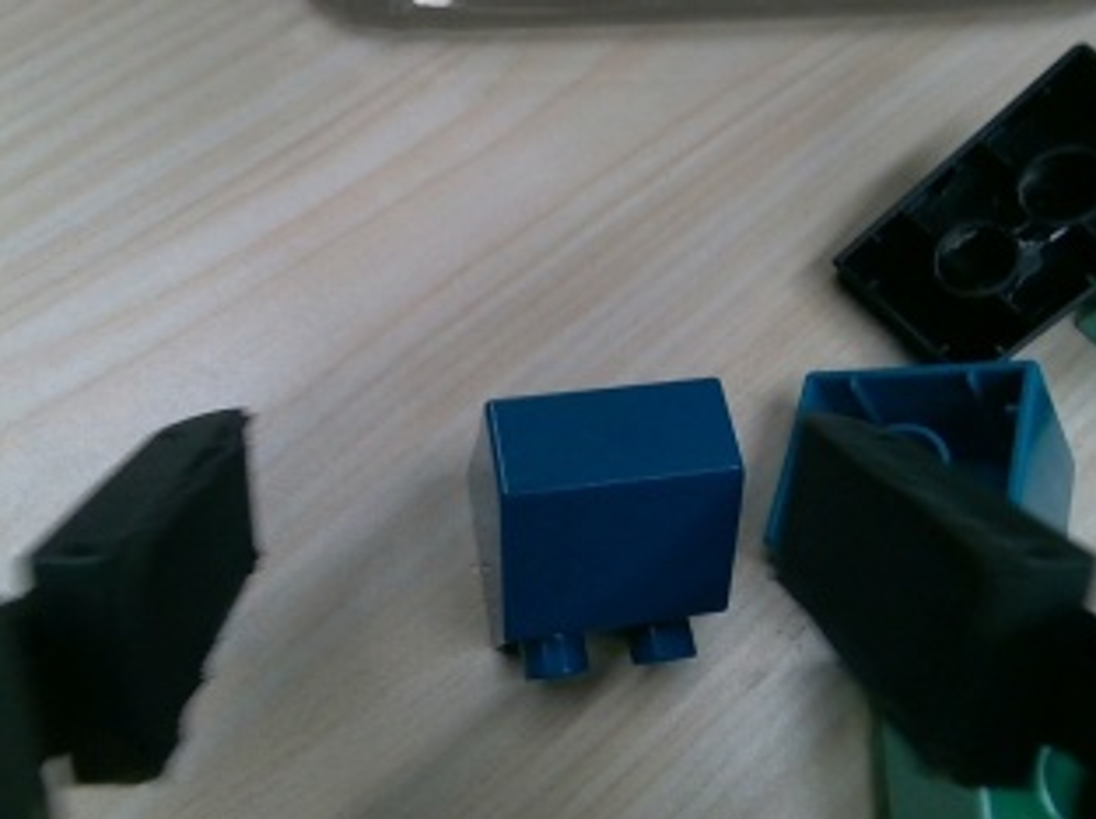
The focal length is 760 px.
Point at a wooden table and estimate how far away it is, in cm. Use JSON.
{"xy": [64, 211], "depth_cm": 14.1}
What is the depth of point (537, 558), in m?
0.098
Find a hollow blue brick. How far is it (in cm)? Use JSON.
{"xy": [940, 411], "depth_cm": 11.3}
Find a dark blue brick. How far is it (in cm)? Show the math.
Position in the image: (607, 509)
Edge pixels: (598, 388), (622, 632)
Size in pixels = √((622 − 598)² + (632 − 388)²) = 245 px
True size ≈ 3.4 cm
Depth = focal length × true size / size in pixels = 760 × 3.4 / 245 = 10.5 cm
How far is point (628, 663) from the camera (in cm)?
11.8
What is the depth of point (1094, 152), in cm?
12.1
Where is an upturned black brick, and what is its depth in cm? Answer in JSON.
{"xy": [1034, 211], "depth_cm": 12.6}
